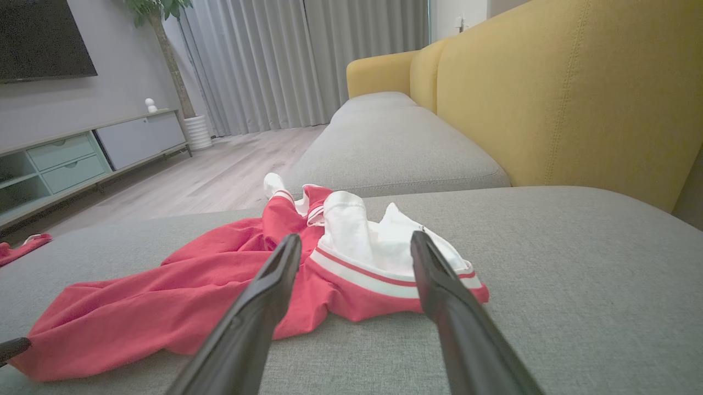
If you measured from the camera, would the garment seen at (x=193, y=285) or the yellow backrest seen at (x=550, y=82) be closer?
the garment
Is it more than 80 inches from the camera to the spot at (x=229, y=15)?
yes
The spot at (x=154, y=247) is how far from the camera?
14.9 inches
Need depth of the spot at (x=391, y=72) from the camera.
98.5 inches
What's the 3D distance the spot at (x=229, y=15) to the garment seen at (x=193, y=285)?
157.1 inches
